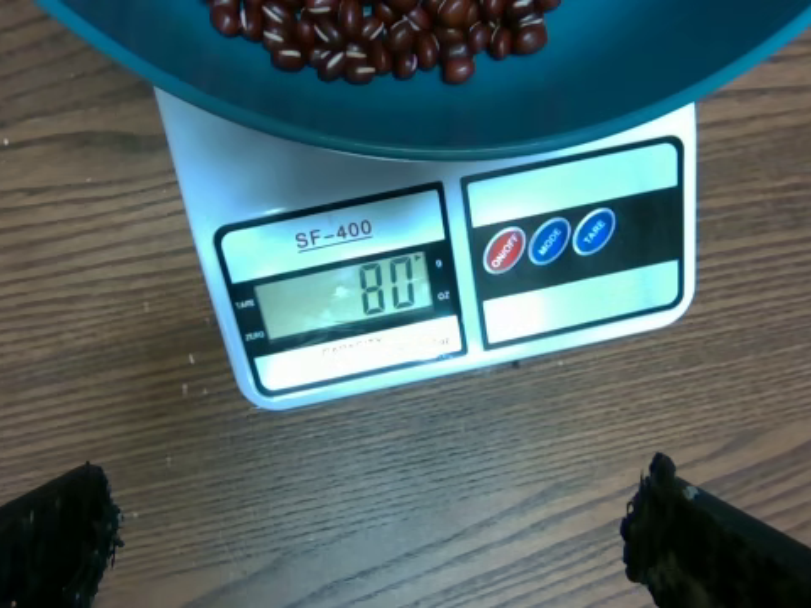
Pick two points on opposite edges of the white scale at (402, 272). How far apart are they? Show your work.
Physical size ≈ 15.7 cm
Opposite edges: (197, 249), (694, 262)
Size in the image = sqrt((694 - 197)^2 + (262 - 249)^2) = 497 px
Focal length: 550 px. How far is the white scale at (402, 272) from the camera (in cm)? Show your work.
Depth = focal length * physical size / size in the image = 550 * 15.7 / 497 = 17.4 cm
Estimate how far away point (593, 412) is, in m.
0.20
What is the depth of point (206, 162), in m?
0.16
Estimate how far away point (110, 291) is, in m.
0.18
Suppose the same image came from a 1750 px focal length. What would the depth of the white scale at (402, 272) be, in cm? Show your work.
Depth = focal length * physical size / size in the image = 1750 * 15.7 / 497 = 55.3 cm
